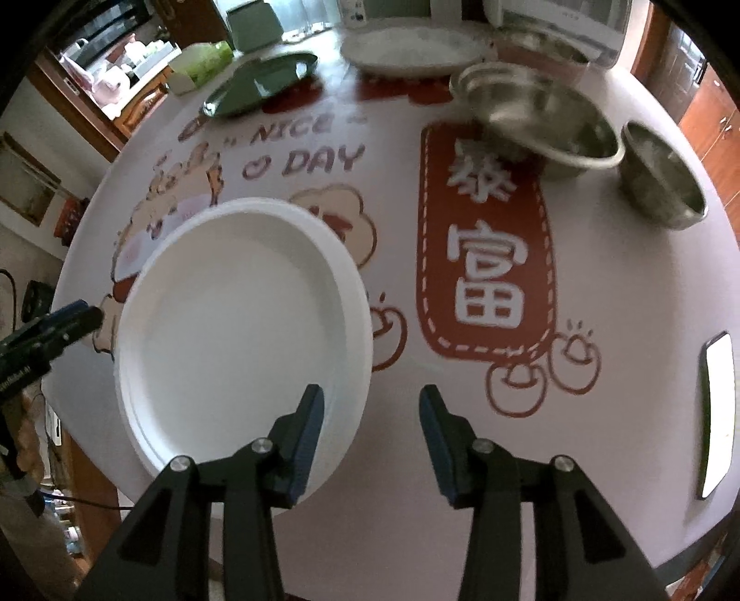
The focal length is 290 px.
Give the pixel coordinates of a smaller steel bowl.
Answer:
(661, 175)

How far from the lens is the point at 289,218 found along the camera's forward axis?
172 mm

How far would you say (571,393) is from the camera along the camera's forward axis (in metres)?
0.137

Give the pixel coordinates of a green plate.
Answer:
(261, 83)

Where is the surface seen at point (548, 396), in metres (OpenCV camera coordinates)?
(0.106, 0.047, 0.139)

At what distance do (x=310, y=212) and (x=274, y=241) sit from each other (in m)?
0.036

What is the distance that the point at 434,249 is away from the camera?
174mm

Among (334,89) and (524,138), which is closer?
(524,138)

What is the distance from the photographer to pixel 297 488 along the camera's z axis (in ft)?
0.231

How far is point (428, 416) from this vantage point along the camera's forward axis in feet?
0.333

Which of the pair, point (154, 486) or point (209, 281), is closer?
point (154, 486)

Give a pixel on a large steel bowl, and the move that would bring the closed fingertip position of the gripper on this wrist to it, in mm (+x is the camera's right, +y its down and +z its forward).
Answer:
[541,115], offset (163, -232, 53)

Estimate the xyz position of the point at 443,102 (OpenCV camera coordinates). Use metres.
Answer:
(0.072, -0.217, 0.216)

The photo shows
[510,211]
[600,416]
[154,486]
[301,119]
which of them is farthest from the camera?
[301,119]

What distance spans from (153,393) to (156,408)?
0.013 meters

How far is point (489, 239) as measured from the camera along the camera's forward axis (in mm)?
170

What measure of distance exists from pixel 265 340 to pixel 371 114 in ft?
0.744

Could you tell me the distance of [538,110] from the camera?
0.591 ft

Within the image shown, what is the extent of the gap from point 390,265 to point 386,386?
7.4 centimetres

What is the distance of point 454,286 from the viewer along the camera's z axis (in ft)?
0.544
